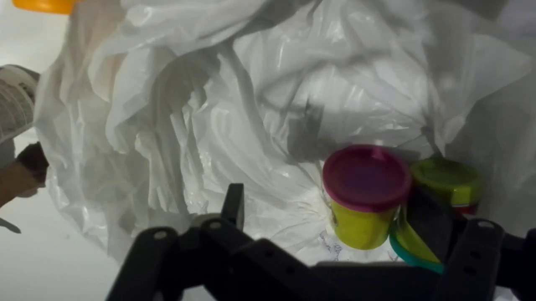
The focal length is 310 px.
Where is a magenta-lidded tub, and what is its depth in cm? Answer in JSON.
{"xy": [365, 198], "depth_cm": 17.5}
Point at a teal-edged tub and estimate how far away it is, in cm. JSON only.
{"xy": [414, 247], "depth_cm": 18.7}
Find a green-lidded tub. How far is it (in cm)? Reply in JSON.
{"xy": [452, 180], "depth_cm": 17.6}
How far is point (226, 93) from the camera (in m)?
0.198
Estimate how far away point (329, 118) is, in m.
0.196
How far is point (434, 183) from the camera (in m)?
0.175
